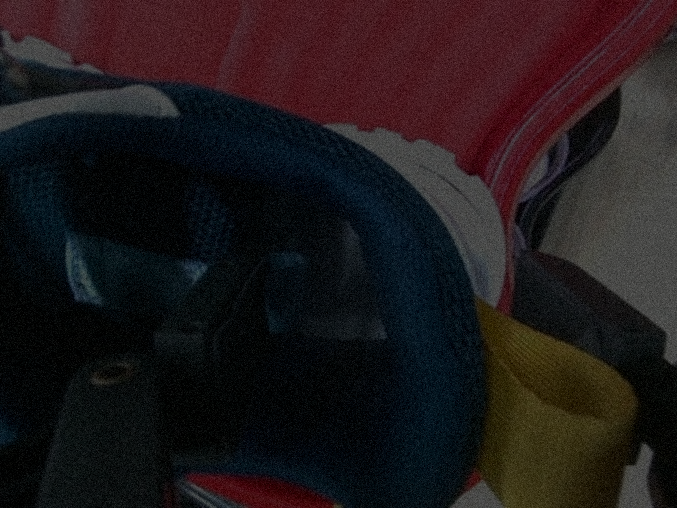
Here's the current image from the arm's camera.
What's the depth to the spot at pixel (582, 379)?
6.7 centimeters
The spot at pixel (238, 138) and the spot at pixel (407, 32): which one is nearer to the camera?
the spot at pixel (238, 138)
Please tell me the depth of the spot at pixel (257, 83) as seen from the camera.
15.3 centimeters
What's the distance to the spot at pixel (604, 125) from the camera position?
32.4 centimeters
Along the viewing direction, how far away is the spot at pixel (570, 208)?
42.8 centimeters
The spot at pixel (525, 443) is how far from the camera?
6.5 centimeters
